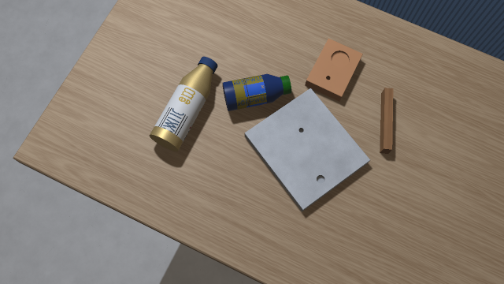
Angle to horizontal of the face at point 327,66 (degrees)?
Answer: 1
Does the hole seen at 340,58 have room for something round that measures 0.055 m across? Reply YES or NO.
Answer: NO.
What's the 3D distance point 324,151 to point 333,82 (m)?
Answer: 0.119
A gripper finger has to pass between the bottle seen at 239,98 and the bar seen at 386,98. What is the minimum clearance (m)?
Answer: 0.150
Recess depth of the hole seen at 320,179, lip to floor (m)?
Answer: 0.006
